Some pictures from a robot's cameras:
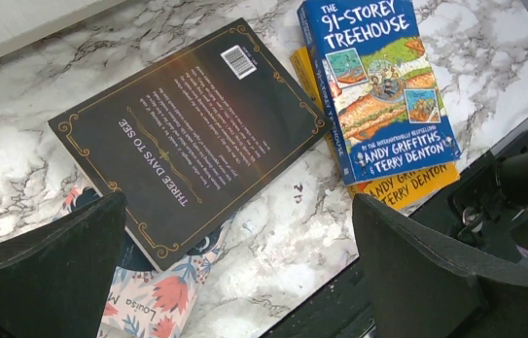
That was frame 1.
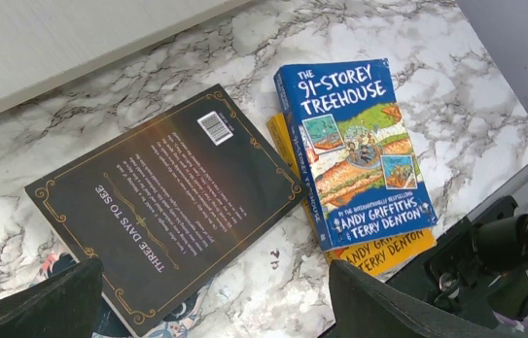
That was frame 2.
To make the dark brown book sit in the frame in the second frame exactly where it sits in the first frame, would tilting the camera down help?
yes
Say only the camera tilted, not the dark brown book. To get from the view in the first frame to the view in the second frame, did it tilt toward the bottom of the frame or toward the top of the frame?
toward the top of the frame
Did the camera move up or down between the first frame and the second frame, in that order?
up
